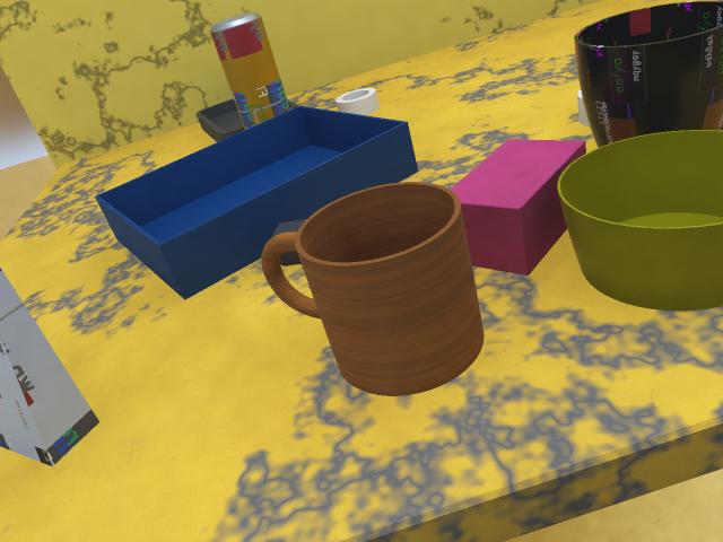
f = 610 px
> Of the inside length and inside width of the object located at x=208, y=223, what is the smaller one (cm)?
16.5cm
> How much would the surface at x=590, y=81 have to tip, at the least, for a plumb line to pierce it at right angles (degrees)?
86°
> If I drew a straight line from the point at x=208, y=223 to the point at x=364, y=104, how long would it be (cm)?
32.4cm
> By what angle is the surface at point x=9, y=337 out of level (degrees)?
90°
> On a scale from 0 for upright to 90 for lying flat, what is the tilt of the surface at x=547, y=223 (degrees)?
0°
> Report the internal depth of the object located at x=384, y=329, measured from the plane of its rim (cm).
6.9cm
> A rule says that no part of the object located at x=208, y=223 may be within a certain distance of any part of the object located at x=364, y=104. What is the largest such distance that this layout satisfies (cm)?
7.5cm
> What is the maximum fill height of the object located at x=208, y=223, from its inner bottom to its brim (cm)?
4.1cm
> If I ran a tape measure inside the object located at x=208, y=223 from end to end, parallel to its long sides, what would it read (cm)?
21.1cm
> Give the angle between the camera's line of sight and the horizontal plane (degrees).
30°
